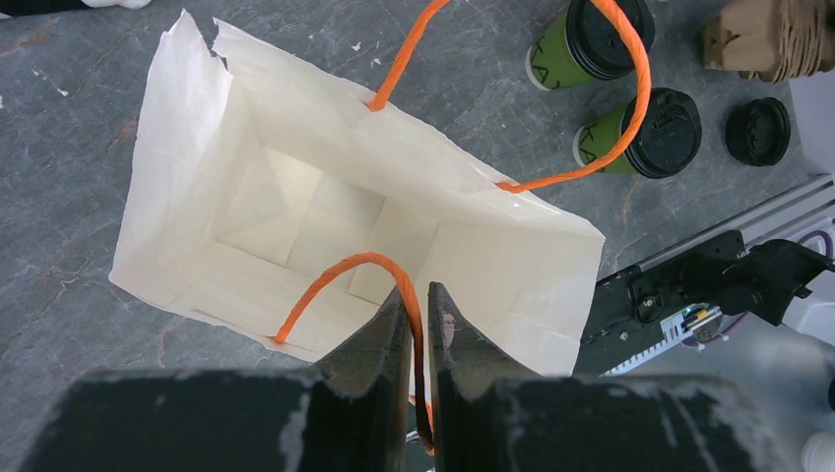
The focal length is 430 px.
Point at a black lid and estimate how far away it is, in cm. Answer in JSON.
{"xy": [757, 130], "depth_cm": 58.5}
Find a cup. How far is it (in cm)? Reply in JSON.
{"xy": [578, 54], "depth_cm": 39.9}
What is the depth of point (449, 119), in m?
0.478
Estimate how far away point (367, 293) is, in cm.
46.2
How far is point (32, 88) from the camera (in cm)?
36.8
